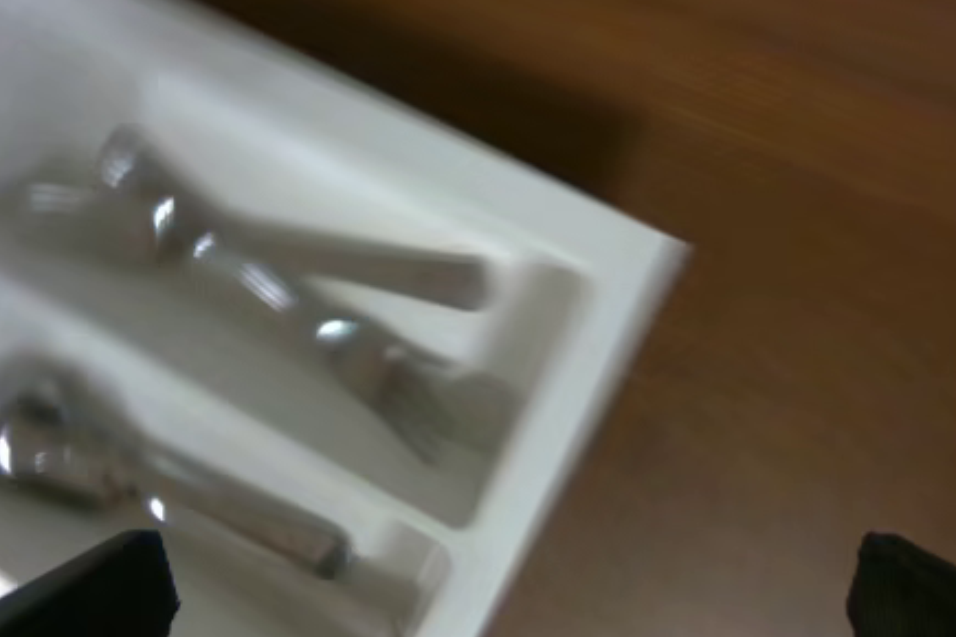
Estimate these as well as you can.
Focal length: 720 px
**Question:** What is the separation between the fingertips and the metal utensil seen at 53,440? Round it.
**Answer:** 0.28 metres

